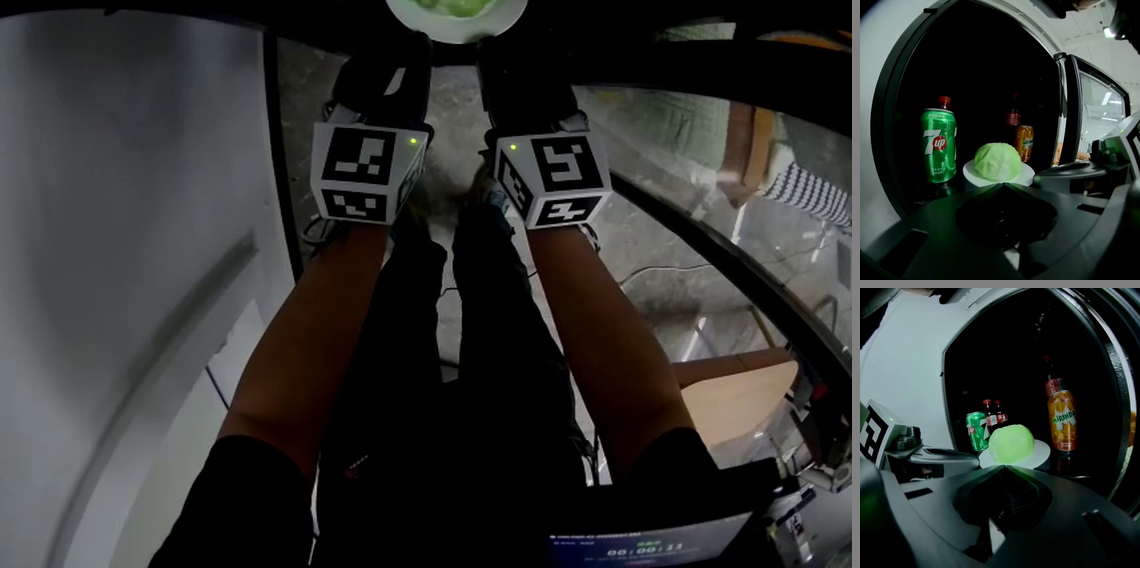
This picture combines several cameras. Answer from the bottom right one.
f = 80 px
In this picture, how far from the camera is the orange Mirinda can at (1062,421)? ~12.4 centimetres.
Is the spot at pixel (1062,426) nearer to the camera than the spot at pixel (983,423), or the other way round? The spot at pixel (1062,426).
Distance of the spot at pixel (975,461) from camera < 6 centimetres? Yes or no? No.
Distance of the spot at pixel (1062,426) relative to the orange Mirinda can at (1062,421)? ~0.8 centimetres.
Compute the depth of the spot at pixel (1059,383) in camera coordinates. ~15.1 centimetres.
How far off is the spot at pixel (1074,434) from whoever took this picture? ~11.4 centimetres.
What distance is the spot at pixel (949,462) from the camera at? ~11.2 centimetres.
